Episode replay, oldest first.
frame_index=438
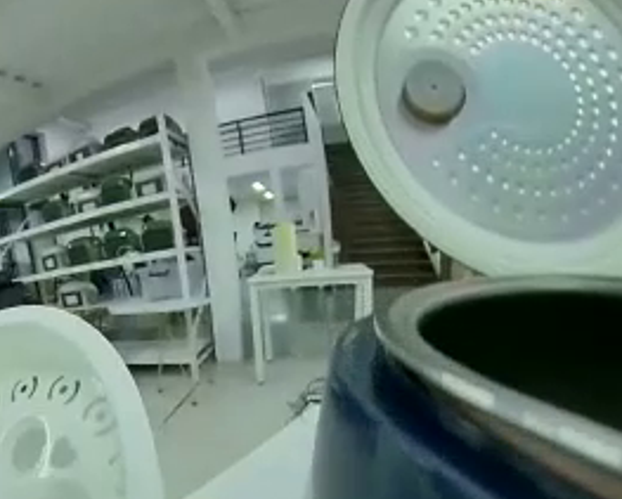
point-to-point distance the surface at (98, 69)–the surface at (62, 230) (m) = 1.56
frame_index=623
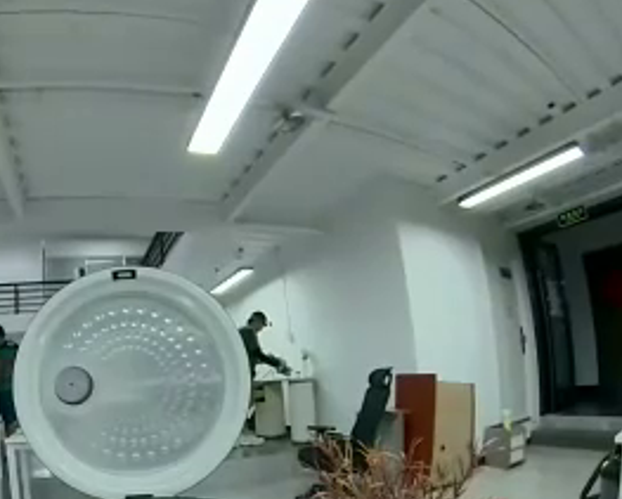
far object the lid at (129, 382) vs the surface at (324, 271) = surface at (324, 271)
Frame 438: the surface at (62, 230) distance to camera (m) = 2.86
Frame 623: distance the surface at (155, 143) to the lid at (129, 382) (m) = 2.63
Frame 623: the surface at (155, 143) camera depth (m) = 2.60
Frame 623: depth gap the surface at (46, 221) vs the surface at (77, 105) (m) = 0.68
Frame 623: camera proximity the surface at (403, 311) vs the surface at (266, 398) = surface at (403, 311)
